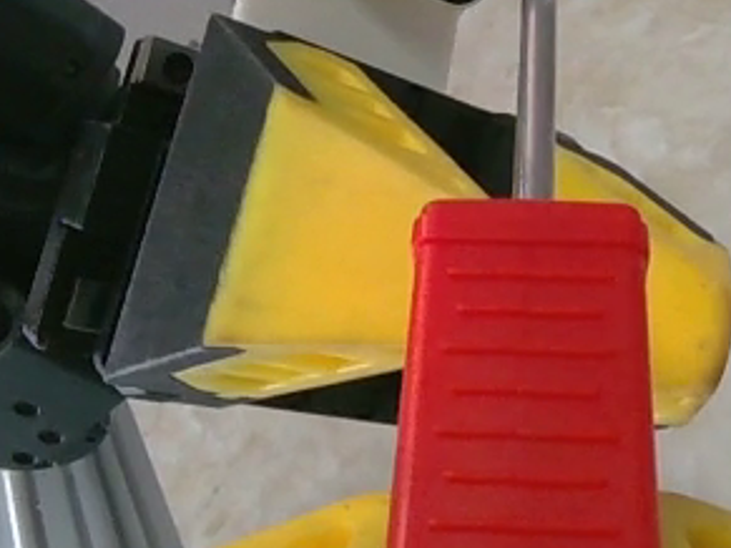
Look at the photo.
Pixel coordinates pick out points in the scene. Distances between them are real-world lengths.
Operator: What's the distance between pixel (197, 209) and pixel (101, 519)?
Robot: Taking depth into account, pixel (197, 209) and pixel (101, 519) are 53.8 centimeters apart.
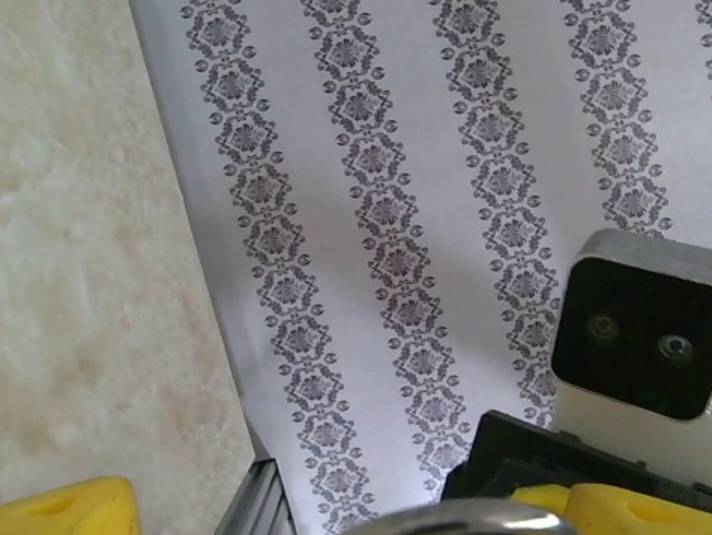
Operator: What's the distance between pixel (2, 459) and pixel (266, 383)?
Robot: Taking depth into account, pixel (2, 459) and pixel (266, 383) are 43.6 centimeters apart.
